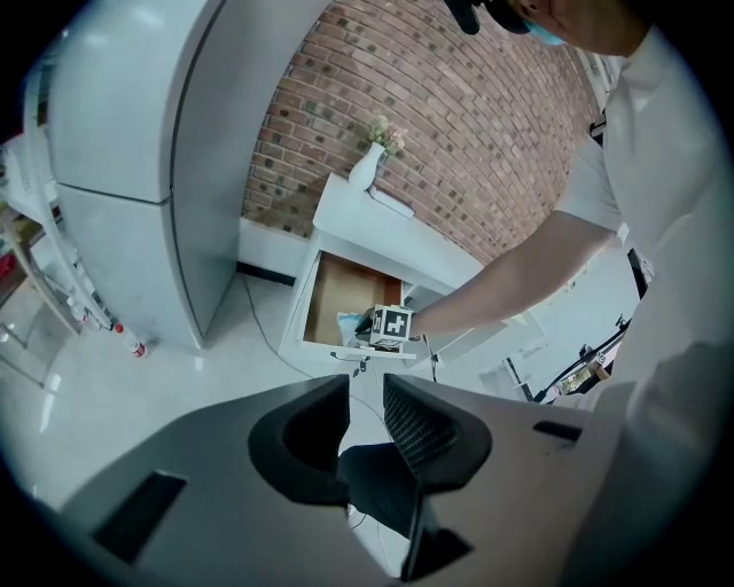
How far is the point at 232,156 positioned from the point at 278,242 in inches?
22.00

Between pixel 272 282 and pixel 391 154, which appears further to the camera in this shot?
pixel 272 282

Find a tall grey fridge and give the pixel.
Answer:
(127, 173)

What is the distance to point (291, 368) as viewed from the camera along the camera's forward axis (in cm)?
82.6

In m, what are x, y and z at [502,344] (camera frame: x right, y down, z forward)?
(1.412, 0.554, 1.528)

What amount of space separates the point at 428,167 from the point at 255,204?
3.160ft

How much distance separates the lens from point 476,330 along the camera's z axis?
1.17m

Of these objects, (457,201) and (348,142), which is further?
(457,201)

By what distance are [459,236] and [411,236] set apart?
31.82 inches

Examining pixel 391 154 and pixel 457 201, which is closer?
pixel 391 154

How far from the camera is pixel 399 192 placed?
890 millimetres

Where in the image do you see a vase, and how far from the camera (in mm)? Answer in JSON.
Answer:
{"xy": [365, 166], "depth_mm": 675}

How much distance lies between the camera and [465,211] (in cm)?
103.1

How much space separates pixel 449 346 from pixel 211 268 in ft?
5.39

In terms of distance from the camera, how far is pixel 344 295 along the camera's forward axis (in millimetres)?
564

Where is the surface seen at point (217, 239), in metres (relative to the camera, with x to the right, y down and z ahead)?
(-0.629, -0.221, 0.565)

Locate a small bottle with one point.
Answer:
(135, 347)

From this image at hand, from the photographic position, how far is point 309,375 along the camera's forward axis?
0.85 m

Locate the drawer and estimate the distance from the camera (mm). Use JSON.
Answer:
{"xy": [345, 302], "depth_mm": 557}

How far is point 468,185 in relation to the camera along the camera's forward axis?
895 millimetres

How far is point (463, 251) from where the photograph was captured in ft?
3.93
